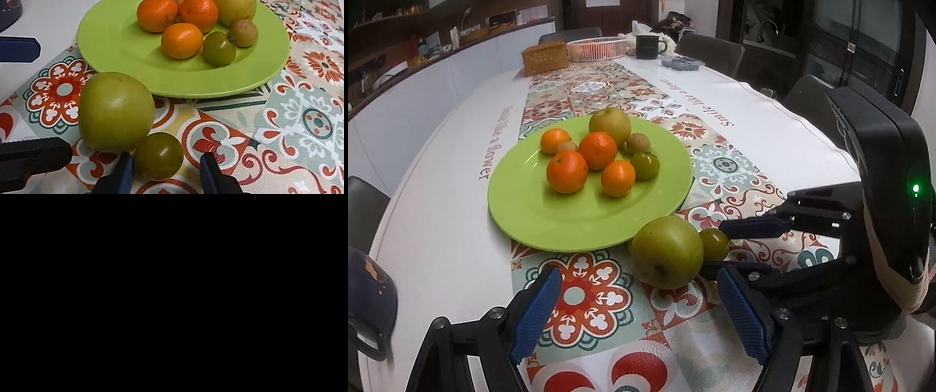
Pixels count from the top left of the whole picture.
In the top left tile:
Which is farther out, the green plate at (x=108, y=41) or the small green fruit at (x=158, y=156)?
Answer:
The green plate
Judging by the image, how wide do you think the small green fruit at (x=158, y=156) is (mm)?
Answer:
26 millimeters
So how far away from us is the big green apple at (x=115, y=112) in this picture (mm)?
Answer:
107 millimeters
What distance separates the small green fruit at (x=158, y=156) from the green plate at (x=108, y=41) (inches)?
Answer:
5 inches
